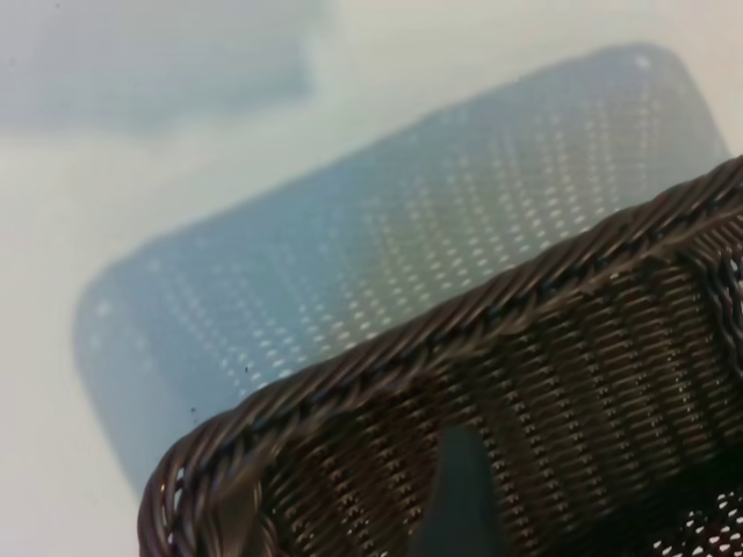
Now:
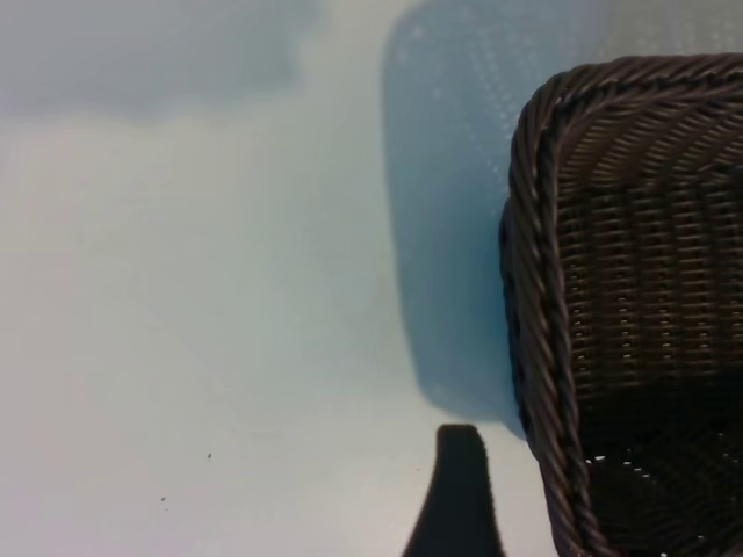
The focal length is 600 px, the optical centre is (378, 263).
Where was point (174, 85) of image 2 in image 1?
out of view
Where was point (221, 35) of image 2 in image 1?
out of view
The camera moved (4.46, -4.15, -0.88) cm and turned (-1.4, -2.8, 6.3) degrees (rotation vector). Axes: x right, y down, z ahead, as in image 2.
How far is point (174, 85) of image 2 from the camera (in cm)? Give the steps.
Match in image 1: out of view, so can't triangulate
Depth by eye ~ 31.6 cm
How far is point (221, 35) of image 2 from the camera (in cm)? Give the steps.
Match in image 1: out of view, so can't triangulate
Depth by eye ~ 32.3 cm
